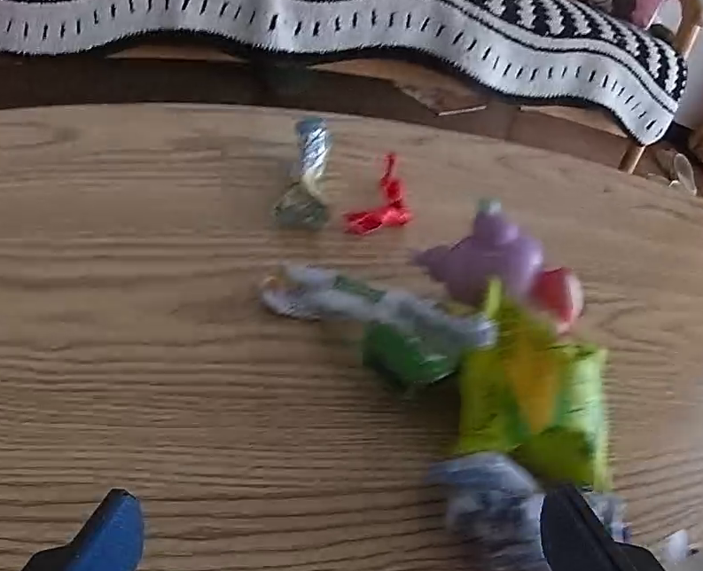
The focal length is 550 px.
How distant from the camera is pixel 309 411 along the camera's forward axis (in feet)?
0.722

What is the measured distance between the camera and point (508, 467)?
179mm

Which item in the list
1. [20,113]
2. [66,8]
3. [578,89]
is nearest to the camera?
[20,113]

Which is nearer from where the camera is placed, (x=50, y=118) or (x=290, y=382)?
(x=290, y=382)

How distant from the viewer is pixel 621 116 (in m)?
1.036

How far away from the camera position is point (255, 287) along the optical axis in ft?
0.863

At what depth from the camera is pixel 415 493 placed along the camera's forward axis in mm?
203

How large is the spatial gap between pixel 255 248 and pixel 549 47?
0.878 meters

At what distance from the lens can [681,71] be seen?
3.287 feet

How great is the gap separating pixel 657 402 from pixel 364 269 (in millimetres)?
183

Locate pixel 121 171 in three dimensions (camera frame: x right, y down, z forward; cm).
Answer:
(-13.9, -7.2, 30.8)

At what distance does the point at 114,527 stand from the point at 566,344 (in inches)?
6.96

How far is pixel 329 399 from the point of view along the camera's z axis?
226 mm

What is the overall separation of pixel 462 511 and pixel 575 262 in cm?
22.2

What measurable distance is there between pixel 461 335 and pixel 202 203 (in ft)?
0.558

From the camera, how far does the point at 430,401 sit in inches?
9.32

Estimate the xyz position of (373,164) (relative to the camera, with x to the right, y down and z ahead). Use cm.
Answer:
(1.5, -8.3, 36.7)

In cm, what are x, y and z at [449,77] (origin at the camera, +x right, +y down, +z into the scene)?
(17.7, -38.2, 93.7)

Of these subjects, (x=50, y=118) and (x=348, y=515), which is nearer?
(x=348, y=515)

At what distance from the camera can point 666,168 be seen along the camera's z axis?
174.9cm

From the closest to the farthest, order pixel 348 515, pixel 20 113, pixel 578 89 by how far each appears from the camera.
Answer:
pixel 348 515
pixel 20 113
pixel 578 89

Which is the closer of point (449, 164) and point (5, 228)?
point (5, 228)

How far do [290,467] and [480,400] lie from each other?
77mm
